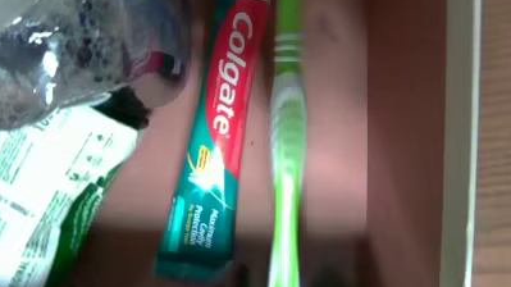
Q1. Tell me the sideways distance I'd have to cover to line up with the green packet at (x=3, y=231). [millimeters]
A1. left by 99

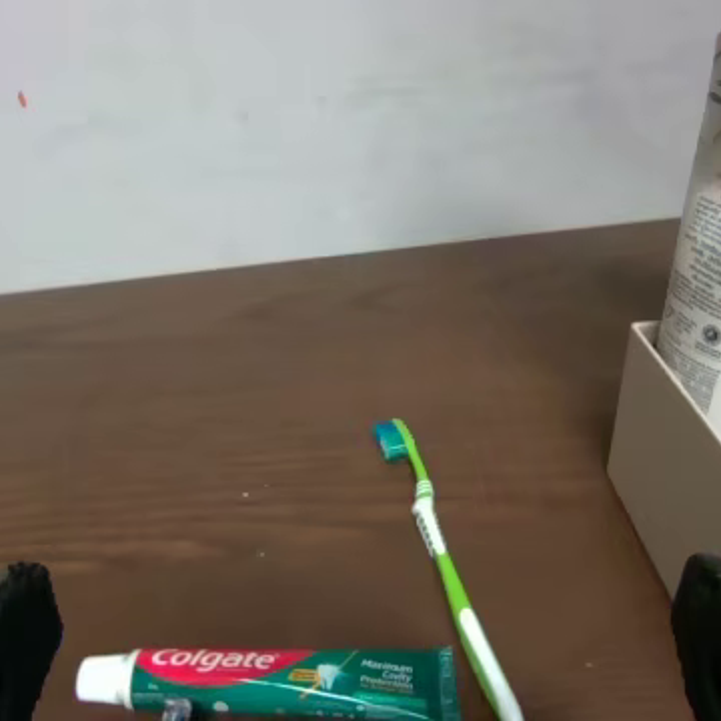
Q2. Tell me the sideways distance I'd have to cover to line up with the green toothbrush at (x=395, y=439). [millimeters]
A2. right by 26

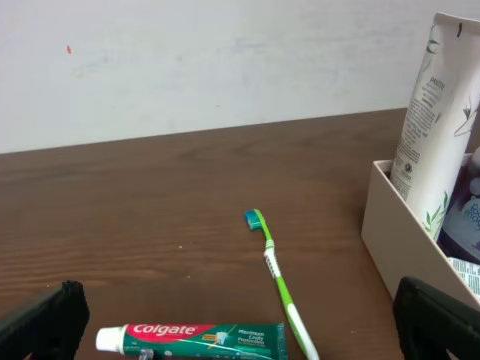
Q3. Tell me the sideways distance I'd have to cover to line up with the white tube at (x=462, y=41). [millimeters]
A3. right by 148

